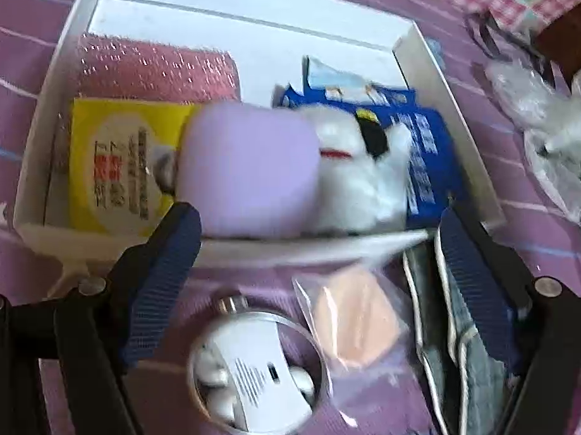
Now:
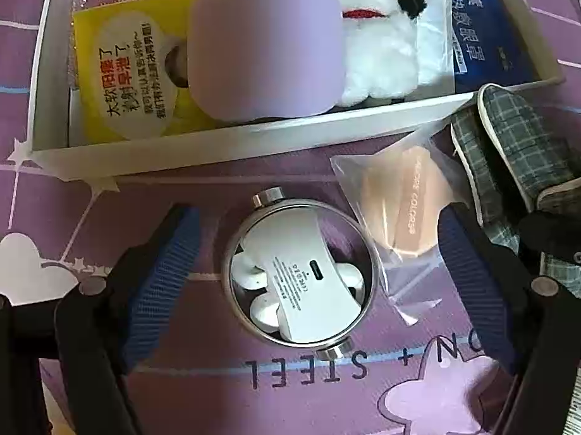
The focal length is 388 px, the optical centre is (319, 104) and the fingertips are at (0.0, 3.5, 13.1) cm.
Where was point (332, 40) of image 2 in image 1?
[309, 175]
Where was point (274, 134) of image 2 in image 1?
[244, 250]
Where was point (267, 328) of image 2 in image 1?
[224, 419]
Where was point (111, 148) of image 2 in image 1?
[92, 237]
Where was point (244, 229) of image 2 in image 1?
[209, 331]
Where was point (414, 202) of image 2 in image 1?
[361, 321]
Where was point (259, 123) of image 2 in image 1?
[234, 240]
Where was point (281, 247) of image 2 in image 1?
[243, 350]
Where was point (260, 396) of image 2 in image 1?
out of view
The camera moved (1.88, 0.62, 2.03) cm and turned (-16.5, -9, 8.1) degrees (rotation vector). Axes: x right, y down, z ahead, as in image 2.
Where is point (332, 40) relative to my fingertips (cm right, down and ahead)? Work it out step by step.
Same point in image 1: (309, 175)
Lens distortion: small
Corrected for the turn = (309, 175) rotated by (16.5, 9, -8.1) degrees = (372, 59)
Shift in x = 372 - 332 = 40 px
Pixels from centre = 372 - 319 = 53 px
Depth = (focal length * move right - pixels from centre * move ahead) / shift = (388 * 1.88 - 53 * 2.03) / 40 = (729.44 - 107.59) / 40 = 621.85 / 40 = 15.5 cm
Right of the camera = (x - centre x) * depth / focal length = (332 - 319) * 15.5 / 388 = 0.5 cm
Down from the camera = (y - centre y) * depth / focal length = (40 - 104) * 15.5 / 388 = -2.6 cm
Offset = (right, down, depth) - fingertips = (0.5, -2.6, 15.5) - (0.0, 3.5, 13.1) = (0.5, -6.1, 2.4) cm
Between the fingers? no
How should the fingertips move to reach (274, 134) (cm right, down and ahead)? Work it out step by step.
Same point in image 1: (244, 250)
Lens distortion: small
Corrected for the turn = (244, 250) rotated by (16.5, 9, -8.1) degrees = (321, 135)
Shift in x = 321 - 274 = 47 px
Pixels from centre = 321 - 319 = 2 px
Depth = (focal length * move right - pixels from centre * move ahead) / shift = (388 * 1.88 - 2 * 2.03) / 47 = (729.44 - 4.06) / 47 = 725.38 / 47 = 15.4 cm
Right of the camera = (x - centre x) * depth / focal length = (274 - 319) * 15.4 / 388 = -1.8 cm
Down from the camera = (y - centre y) * depth / focal length = (134 - 104) * 15.4 / 388 = 1.2 cm
Offset = (right, down, depth) - fingertips = (-1.8, 1.2, 15.4) - (0.0, 3.5, 13.1) = (-1.8, -2.3, 2.3) cm
Between the fingers? no
